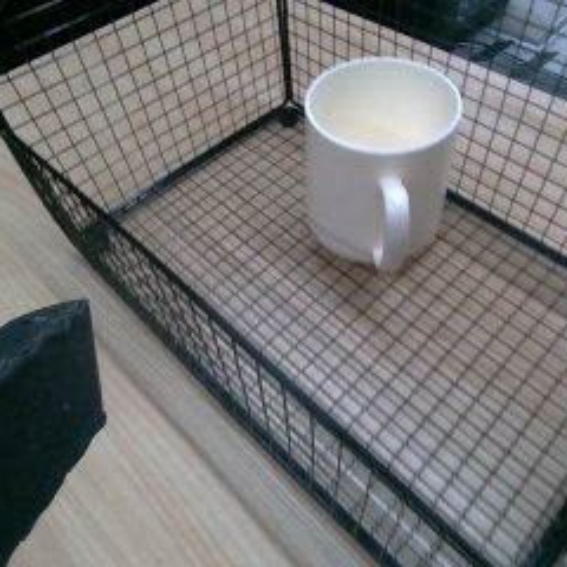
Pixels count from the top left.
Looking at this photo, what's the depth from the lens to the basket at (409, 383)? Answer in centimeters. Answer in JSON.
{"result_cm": 27.2}
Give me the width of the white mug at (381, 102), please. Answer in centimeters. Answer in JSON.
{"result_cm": 7.2}
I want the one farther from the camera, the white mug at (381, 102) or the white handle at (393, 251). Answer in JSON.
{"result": "white mug"}
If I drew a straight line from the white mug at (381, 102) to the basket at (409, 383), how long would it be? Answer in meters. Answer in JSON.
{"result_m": 0.164}
